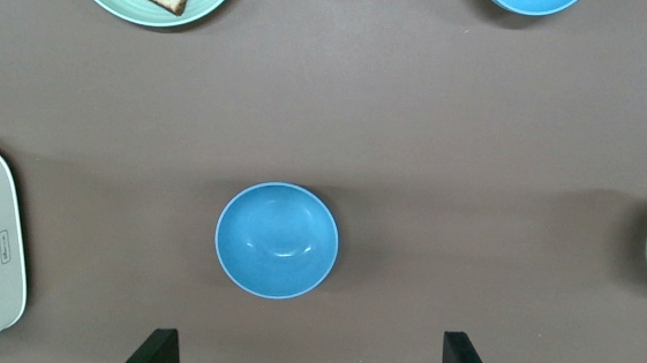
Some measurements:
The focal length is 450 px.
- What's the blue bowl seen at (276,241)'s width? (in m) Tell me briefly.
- Around 0.139 metres, I'd say.
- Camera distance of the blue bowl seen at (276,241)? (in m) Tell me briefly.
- Maybe 0.534 metres.
